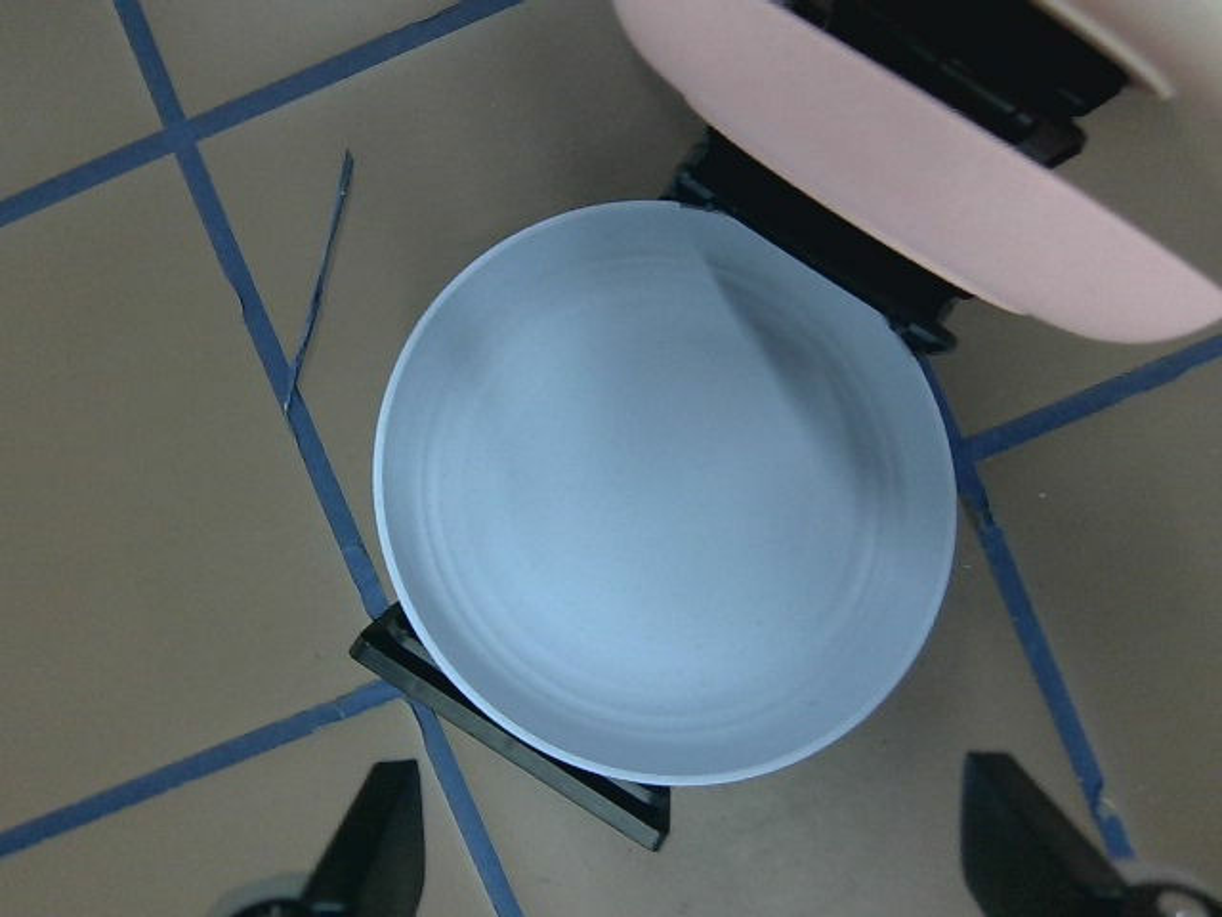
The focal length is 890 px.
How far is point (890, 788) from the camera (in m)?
0.360
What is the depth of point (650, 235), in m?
0.319
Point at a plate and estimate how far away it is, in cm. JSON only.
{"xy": [663, 482], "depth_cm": 34.0}
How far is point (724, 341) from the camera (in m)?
0.338
